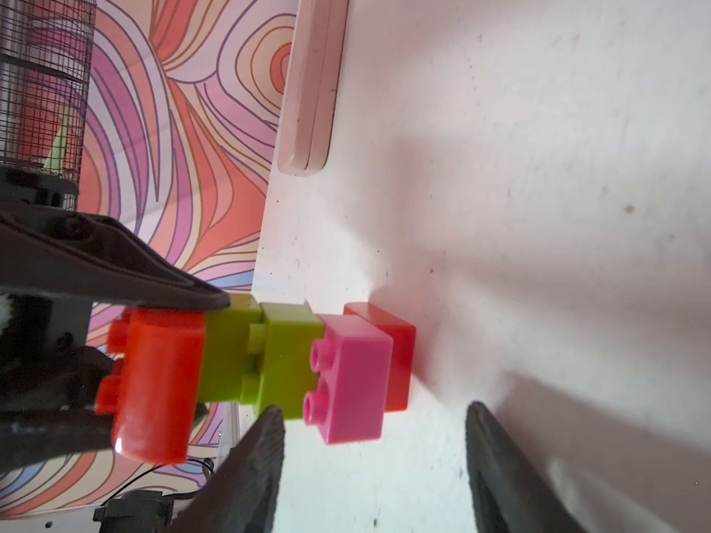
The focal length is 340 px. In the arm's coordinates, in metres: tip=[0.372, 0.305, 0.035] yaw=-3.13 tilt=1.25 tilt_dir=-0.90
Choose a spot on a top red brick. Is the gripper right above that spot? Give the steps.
Top red brick: pixel (154, 383)
Spot straight below the gripper: (465, 417)
Gap right in the picture ≈ -0.027 m
Gap up in the picture ≈ 0.009 m
Picture right, in the arm's axes = (cos(yaw), sin(yaw)) = (cos(-3.13), sin(-3.13)) = (-1.000, -0.012)
Picture up, in the arm's axes = (-sin(yaw), cos(yaw)) = (0.012, -1.000)
Move = gap right * picture right + gap up * picture up = -0.027 * (-1.000, -0.012) + 0.009 * (0.012, -1.000) = (0.027, -0.009) m
Target = tip + move = (0.372, 0.305) + (0.027, -0.009) = (0.399, 0.296) m
Distance to move = sqrt(0.027^2 + (-0.009)^2) = 0.028 m
Lined up (within 0.02 m)? 0.028 >= 0.02, so no
